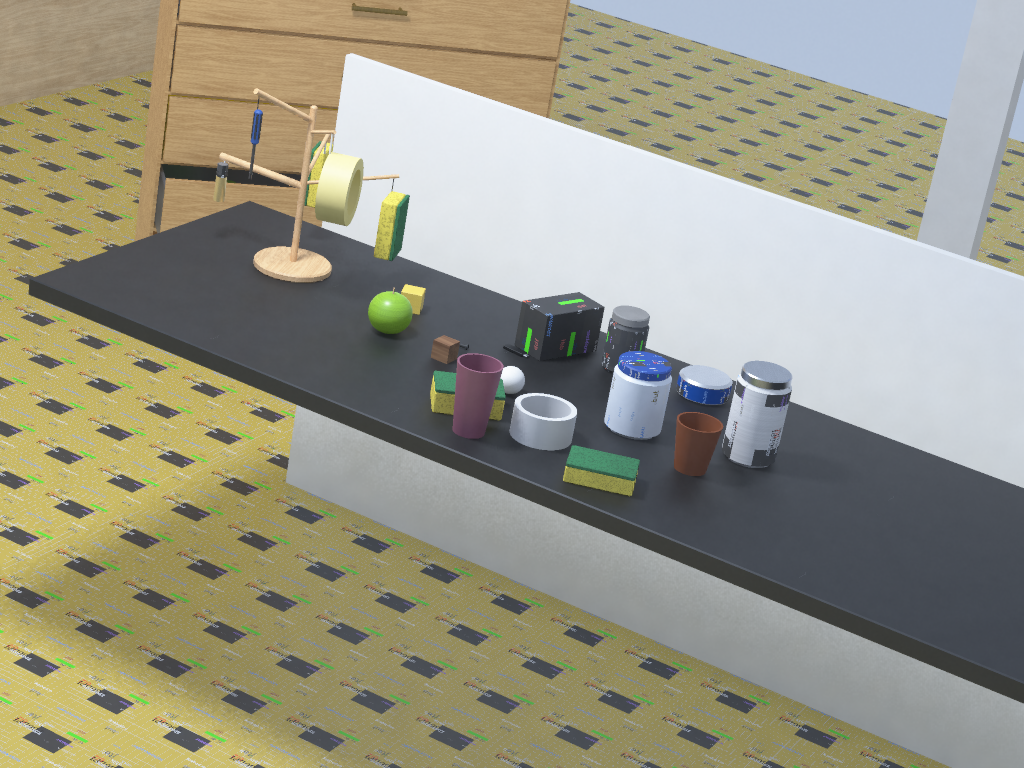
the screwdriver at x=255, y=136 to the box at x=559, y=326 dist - 0.6 m
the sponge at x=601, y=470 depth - 3.3 m
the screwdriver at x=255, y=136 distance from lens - 3.7 m
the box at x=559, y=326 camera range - 3.7 m
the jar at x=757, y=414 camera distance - 3.4 m
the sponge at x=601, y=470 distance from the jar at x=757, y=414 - 0.3 m
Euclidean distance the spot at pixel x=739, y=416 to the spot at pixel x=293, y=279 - 0.8 m
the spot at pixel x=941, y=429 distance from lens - 3.9 m
